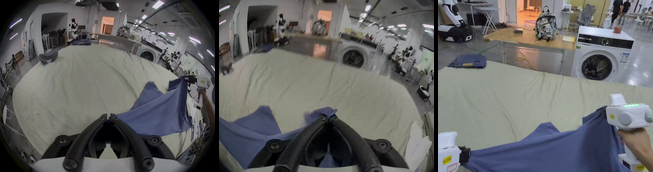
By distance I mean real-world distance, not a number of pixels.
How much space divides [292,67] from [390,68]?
4424 mm

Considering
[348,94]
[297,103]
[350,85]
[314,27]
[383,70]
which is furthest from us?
[383,70]

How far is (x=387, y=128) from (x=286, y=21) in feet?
20.042

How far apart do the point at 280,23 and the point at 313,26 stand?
287.0 centimetres

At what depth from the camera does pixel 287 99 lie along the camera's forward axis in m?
0.326

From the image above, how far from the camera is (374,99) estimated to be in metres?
0.389

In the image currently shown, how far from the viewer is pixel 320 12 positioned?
4264mm

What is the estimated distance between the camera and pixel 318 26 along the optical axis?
3.049ft

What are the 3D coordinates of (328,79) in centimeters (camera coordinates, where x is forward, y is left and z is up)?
(47.5, -1.0, 4.0)

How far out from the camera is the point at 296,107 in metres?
0.302

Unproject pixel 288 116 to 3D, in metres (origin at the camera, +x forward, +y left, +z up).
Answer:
(0.268, 0.148, -0.122)

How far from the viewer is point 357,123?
281 millimetres

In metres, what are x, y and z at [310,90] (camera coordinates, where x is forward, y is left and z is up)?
(0.386, 0.080, -0.024)

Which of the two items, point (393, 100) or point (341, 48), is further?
point (341, 48)

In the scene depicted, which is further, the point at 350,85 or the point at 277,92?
the point at 350,85

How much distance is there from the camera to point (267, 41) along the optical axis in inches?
121.59

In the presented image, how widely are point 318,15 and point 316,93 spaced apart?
707.0 cm

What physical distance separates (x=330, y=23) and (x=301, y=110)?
6376mm

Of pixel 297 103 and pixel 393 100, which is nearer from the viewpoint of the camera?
pixel 297 103

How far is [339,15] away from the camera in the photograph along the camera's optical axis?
12.972 ft

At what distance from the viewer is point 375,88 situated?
0.468m

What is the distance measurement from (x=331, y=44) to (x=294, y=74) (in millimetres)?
894

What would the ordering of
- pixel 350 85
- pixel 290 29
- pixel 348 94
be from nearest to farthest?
pixel 348 94 → pixel 350 85 → pixel 290 29
